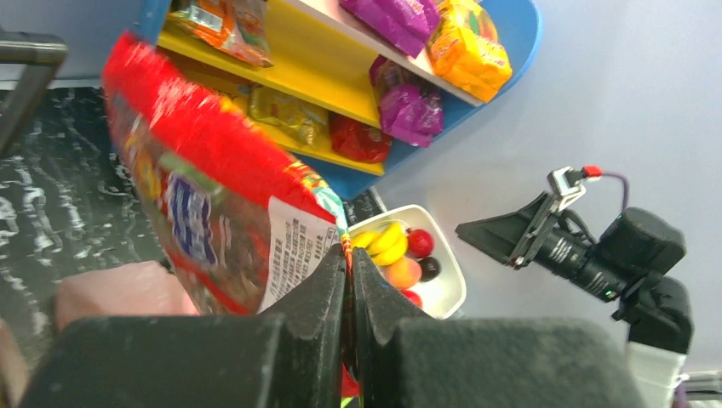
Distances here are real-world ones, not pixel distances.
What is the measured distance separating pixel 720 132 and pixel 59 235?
1.032 m

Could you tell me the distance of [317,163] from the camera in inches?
35.09

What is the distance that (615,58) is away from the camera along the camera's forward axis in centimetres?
64.9

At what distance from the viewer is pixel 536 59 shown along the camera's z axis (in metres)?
0.731

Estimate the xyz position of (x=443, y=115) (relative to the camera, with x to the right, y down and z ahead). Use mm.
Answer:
(165, -172, 685)

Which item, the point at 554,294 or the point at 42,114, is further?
the point at 554,294

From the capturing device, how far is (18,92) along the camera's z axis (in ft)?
1.212

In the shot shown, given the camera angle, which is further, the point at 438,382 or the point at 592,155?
the point at 592,155

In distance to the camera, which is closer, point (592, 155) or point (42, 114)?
point (42, 114)

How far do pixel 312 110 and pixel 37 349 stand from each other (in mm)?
545

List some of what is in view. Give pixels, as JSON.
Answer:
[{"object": "pink bag", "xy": [119, 293]}]

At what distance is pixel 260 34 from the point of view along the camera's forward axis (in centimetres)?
51.2

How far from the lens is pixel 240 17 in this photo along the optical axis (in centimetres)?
49.4

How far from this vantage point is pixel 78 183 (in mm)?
569

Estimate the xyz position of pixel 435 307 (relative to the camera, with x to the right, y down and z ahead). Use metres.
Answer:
(0.203, 0.250, 0.918)

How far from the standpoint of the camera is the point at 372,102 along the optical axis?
2.183 ft

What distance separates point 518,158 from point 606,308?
1.195 ft

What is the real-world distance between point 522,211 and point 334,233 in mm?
403
